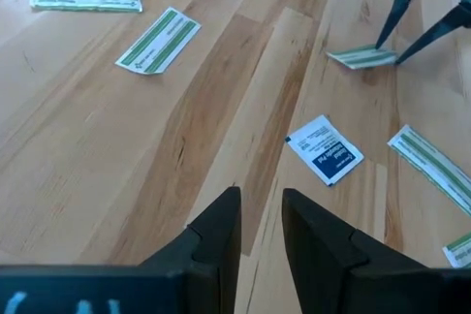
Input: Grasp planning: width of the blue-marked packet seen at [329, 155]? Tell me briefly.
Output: roughly 5.0 cm
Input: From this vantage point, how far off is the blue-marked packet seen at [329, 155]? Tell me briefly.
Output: 24.9 cm or so.
